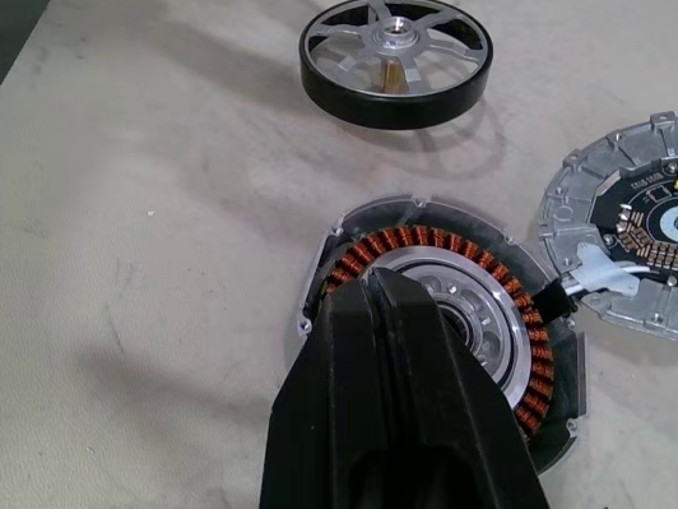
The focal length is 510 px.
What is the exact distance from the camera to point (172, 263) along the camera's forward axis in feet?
0.54

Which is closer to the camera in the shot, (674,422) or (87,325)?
(87,325)

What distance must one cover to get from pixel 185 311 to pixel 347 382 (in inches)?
4.04

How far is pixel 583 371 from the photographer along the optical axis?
15.5 cm

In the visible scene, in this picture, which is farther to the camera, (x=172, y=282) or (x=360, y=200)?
(x=360, y=200)

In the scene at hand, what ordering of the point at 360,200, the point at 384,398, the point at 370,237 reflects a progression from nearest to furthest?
1. the point at 384,398
2. the point at 370,237
3. the point at 360,200

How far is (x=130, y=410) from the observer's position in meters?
0.14

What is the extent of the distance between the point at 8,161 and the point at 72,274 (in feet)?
0.17

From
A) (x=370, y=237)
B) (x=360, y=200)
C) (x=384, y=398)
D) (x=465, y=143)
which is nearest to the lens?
(x=384, y=398)

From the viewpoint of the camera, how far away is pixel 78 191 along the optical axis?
16.8 cm

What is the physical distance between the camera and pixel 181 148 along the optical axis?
0.615 feet

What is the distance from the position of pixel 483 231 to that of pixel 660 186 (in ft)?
0.21

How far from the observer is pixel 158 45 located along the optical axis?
0.21m

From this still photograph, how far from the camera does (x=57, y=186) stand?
0.17 meters

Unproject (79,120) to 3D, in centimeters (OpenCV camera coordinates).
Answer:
(-9.6, -5.0, 18.2)

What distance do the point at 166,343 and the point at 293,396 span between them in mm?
93

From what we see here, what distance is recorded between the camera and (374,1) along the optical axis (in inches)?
9.30

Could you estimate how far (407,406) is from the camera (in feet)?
0.21

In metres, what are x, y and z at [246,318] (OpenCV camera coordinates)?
(-0.029, 0.020, 0.160)

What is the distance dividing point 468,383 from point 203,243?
0.403 ft

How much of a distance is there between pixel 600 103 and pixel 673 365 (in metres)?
0.15

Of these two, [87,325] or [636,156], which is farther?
[636,156]

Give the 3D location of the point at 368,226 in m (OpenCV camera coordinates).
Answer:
(0.010, -0.010, 0.172)
